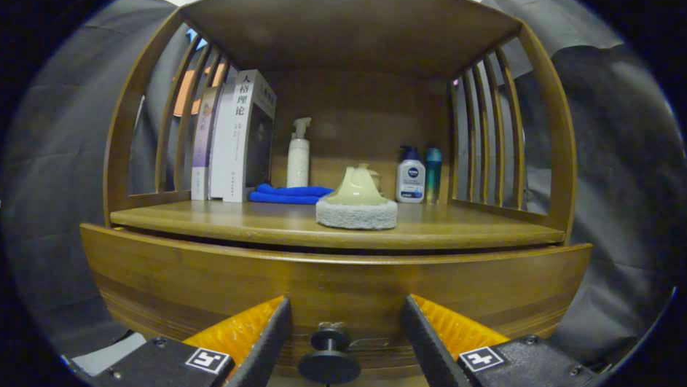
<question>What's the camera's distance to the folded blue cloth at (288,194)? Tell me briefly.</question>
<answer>The folded blue cloth at (288,194) lies at roughly 0.379 m from the camera.</answer>
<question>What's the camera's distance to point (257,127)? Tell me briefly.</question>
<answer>Point (257,127) lies at roughly 0.400 m from the camera.</answer>
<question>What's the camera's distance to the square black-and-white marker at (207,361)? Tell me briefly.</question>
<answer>The square black-and-white marker at (207,361) lies at roughly 0.052 m from the camera.</answer>
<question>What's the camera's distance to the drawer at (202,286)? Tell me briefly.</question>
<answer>The drawer at (202,286) lies at roughly 0.133 m from the camera.</answer>
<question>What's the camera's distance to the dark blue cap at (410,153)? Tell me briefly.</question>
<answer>The dark blue cap at (410,153) lies at roughly 0.496 m from the camera.</answer>
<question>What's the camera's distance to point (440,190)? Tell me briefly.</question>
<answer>Point (440,190) lies at roughly 0.525 m from the camera.</answer>
